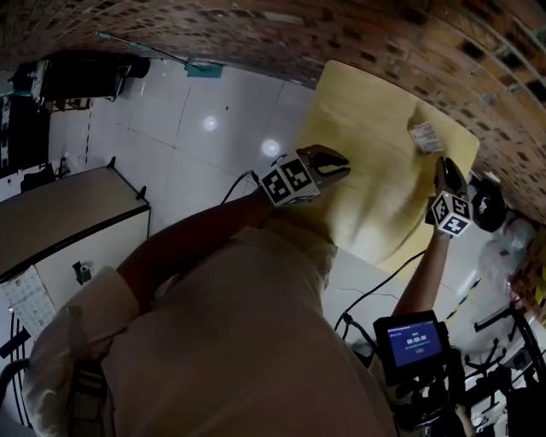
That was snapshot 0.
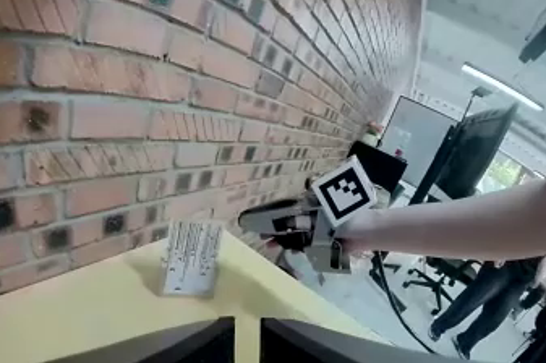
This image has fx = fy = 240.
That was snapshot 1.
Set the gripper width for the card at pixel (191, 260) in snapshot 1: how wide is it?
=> 84 millimetres
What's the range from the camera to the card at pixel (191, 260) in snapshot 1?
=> 399 millimetres
